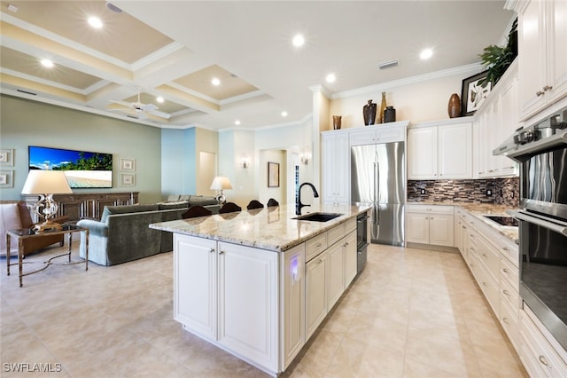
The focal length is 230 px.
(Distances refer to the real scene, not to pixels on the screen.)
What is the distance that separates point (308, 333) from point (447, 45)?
4.21m

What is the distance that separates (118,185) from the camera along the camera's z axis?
22.4 feet

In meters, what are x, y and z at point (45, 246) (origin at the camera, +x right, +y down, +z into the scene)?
(-4.17, 1.00, 4.08)

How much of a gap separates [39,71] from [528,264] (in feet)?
24.6

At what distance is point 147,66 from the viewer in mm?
4156

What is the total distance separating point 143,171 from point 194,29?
230 inches

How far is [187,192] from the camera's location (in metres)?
7.80

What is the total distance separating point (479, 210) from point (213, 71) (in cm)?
482

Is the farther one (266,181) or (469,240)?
(266,181)

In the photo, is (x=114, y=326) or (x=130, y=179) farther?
(x=130, y=179)

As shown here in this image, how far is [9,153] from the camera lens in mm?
5016

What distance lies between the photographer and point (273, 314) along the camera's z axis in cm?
140

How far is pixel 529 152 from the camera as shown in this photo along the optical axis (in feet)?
4.31

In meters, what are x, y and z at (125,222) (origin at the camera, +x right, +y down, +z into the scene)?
(-2.45, 0.52, 3.60)

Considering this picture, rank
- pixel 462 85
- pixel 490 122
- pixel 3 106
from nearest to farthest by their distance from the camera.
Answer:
pixel 490 122 < pixel 462 85 < pixel 3 106

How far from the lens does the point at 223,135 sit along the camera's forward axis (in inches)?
325

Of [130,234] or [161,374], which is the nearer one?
[161,374]

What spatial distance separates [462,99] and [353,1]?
2.96 metres

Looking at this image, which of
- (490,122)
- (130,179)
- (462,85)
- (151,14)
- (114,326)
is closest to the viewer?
(114,326)

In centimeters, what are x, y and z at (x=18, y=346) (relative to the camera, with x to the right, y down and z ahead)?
(-202, 120, 177)

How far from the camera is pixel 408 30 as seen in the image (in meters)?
3.00

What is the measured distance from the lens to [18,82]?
4.70m

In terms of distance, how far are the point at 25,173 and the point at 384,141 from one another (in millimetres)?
7771
